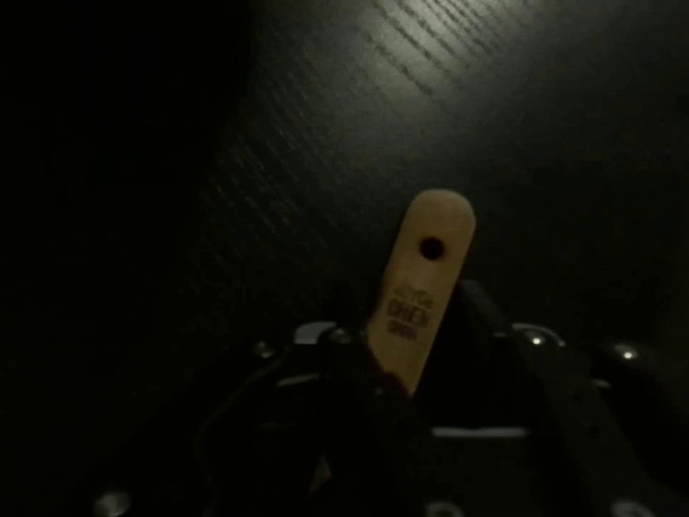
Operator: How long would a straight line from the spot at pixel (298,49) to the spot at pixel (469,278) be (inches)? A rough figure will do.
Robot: Roughly 4 inches.
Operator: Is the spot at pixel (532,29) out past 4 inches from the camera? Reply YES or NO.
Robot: YES.
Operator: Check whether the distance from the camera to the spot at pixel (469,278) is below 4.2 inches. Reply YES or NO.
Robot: NO.
